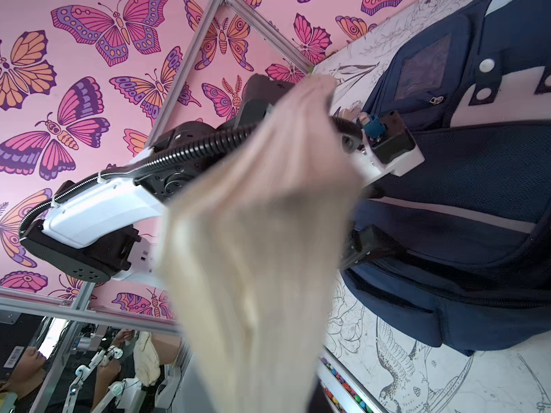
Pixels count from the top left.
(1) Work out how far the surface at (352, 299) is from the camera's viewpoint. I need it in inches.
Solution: Around 15.5 inches.
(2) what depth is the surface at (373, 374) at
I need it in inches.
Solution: Around 12.9 inches.
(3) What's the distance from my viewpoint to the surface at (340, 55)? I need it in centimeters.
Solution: Around 73.1 centimeters.
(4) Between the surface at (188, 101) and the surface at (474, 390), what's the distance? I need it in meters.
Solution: Around 0.858 meters.
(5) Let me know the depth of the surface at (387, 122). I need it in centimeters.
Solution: Around 21.8 centimeters.
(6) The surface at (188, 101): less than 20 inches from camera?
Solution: No.
